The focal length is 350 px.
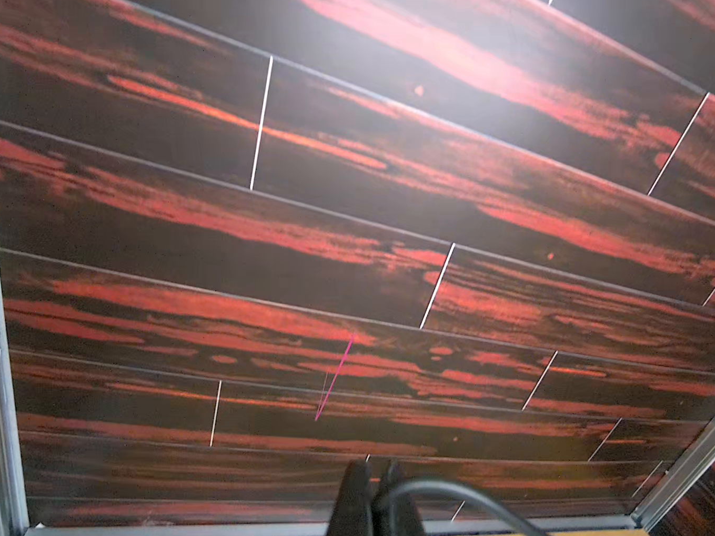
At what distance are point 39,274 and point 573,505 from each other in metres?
0.976

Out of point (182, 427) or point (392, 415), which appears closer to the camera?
point (182, 427)

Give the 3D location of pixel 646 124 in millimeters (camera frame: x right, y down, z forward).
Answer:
(321, -149, 385)

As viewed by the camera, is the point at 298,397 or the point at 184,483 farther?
the point at 184,483

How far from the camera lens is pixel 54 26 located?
28.9 cm

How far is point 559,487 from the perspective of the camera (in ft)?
2.228

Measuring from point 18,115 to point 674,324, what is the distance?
83.5cm

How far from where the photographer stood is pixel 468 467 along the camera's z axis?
59.4 centimetres

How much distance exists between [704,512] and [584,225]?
2.427 feet

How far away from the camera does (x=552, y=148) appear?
0.379m

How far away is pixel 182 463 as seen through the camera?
48.7cm

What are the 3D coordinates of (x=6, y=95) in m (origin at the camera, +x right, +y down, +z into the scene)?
(-0.283, -0.129, 0.303)

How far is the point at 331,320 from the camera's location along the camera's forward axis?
0.426m

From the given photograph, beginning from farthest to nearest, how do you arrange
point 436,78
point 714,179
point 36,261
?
1. point 714,179
2. point 36,261
3. point 436,78

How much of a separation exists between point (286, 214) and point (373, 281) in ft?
0.398

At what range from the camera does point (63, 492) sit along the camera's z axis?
1.569 ft

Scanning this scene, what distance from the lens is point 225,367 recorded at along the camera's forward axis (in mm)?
432

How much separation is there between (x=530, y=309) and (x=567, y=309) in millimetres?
61

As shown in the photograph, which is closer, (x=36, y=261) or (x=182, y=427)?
(x=36, y=261)

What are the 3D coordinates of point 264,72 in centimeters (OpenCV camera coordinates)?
(-8.0, -15.9, 31.7)

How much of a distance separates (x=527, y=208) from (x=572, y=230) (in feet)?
0.242

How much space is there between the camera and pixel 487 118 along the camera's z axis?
0.357m

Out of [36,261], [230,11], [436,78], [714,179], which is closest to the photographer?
[230,11]
